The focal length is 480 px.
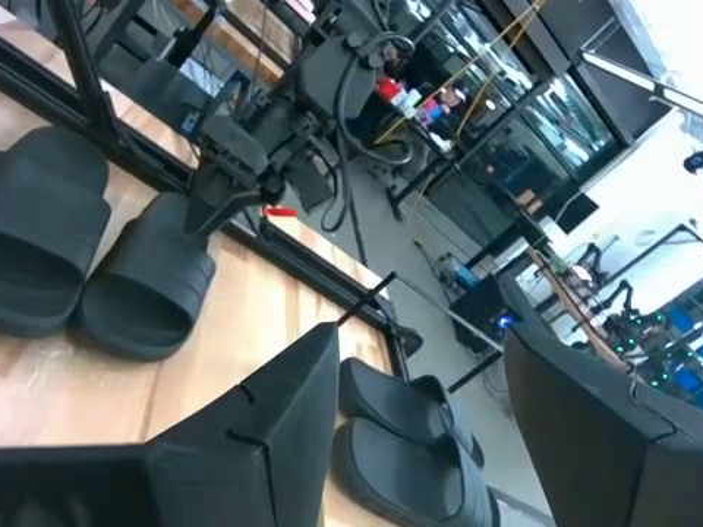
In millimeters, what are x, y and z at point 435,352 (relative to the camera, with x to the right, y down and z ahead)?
(578, 603, 3229)

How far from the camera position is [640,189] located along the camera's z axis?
4367 millimetres

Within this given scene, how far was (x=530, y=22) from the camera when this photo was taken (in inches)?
160.13

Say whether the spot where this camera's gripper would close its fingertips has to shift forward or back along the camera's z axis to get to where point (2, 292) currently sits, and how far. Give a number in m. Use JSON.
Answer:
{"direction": "forward", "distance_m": 0.247}

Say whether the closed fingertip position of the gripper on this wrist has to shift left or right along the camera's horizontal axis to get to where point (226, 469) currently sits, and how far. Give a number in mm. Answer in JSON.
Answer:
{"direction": "left", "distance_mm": 31}

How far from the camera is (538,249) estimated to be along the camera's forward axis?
13.626ft

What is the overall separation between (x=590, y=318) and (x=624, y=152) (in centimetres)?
205.0

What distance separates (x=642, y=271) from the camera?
391.4cm

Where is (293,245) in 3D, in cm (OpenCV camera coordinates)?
(-8.9, -2.9, 76.0)

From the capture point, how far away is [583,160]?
4.52 meters

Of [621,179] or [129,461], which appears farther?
[621,179]

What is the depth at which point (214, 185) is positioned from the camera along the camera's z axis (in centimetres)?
44.6

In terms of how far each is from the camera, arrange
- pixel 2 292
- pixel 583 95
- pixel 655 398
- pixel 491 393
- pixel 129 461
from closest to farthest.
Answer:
pixel 129 461, pixel 655 398, pixel 2 292, pixel 491 393, pixel 583 95

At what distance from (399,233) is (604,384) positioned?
4.48 m

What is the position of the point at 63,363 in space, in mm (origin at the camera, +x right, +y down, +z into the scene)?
(-220, 77, 383)

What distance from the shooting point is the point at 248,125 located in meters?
0.46

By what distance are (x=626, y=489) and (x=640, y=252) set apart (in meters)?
4.61

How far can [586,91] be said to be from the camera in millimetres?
4302

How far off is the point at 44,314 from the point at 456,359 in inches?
128.11

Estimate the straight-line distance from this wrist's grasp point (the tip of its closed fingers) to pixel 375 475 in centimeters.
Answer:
36.6

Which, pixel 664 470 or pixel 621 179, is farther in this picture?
pixel 621 179

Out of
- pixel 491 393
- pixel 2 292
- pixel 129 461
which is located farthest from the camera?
pixel 491 393

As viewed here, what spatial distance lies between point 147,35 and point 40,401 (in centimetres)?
283.1

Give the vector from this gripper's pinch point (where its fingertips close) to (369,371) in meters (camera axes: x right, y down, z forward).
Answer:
(0.002, 0.104, 0.432)

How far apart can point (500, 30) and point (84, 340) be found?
4546 mm

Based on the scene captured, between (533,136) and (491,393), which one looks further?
(533,136)

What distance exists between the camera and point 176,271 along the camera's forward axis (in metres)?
0.46
